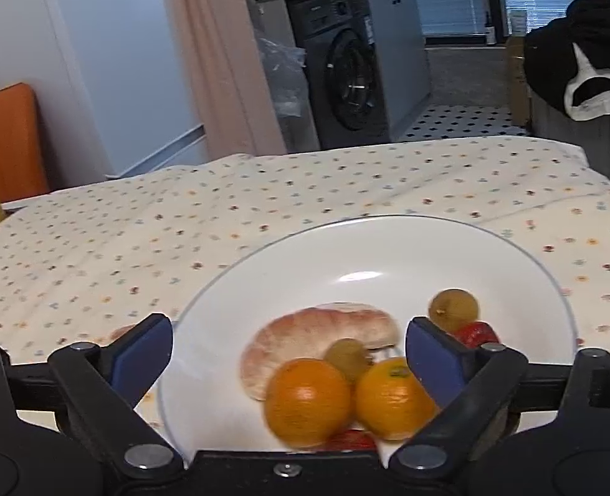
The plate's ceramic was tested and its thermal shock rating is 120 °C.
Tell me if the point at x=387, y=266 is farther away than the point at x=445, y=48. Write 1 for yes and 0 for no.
0
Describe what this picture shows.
An open black gripper with blue pads is in front of a white plate holding two orange citrus fruits, small greenish-brown and red fruits and a curved pinkish-white piece, on a patterned cloth with a front-loading washing machine in the background.
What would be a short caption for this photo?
Gripper over a plate of fruit
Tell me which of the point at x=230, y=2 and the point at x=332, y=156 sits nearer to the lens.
the point at x=332, y=156
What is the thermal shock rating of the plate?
120 °C
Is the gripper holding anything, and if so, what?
The gripper's jaws are open and it doesn't appear to be holding anything.
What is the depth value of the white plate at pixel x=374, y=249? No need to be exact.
12 inches
